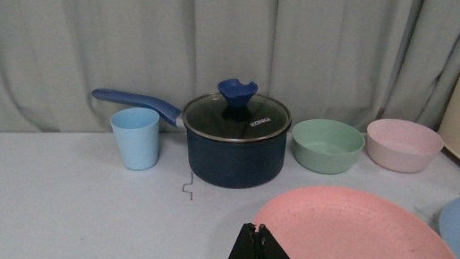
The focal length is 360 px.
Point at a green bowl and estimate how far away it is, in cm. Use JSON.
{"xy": [328, 145], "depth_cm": 64.2}
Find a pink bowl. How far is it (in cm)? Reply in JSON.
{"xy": [403, 137], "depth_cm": 64.6}
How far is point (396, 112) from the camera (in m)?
0.660
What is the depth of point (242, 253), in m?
0.084
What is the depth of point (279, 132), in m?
0.517
